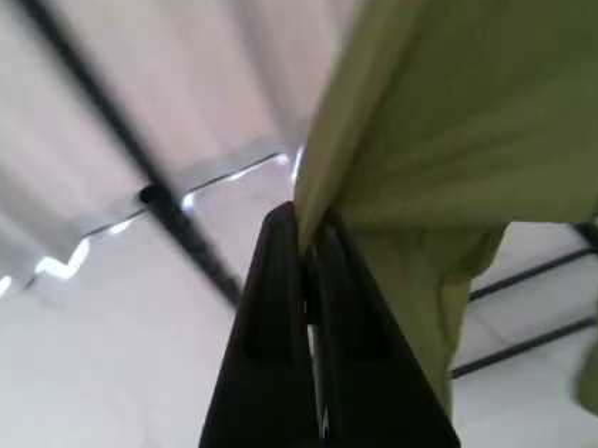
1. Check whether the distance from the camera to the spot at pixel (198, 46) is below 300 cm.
yep
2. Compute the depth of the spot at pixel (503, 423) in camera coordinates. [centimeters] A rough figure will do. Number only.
95
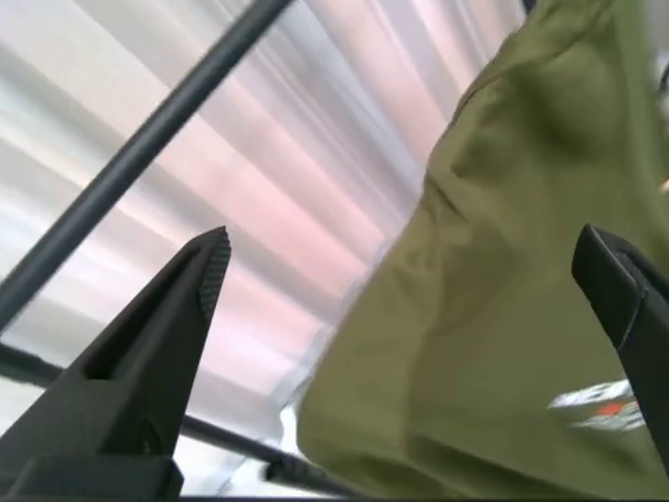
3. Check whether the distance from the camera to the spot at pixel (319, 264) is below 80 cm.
nope
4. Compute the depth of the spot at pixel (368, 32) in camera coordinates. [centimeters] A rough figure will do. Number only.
128
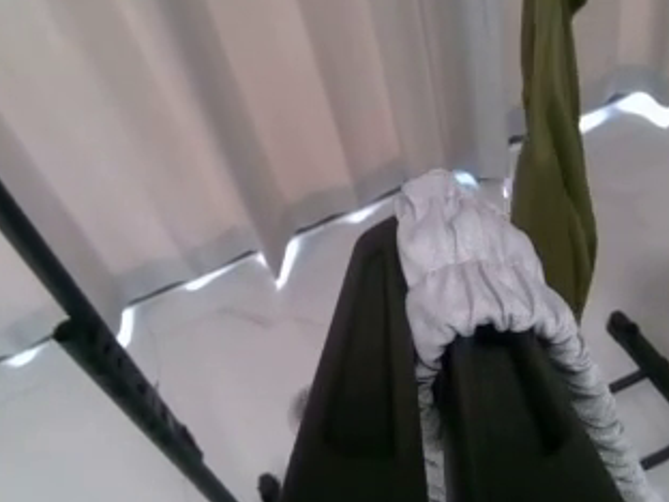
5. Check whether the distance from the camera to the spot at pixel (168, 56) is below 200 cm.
yep
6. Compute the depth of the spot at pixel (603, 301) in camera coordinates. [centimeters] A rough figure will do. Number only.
135
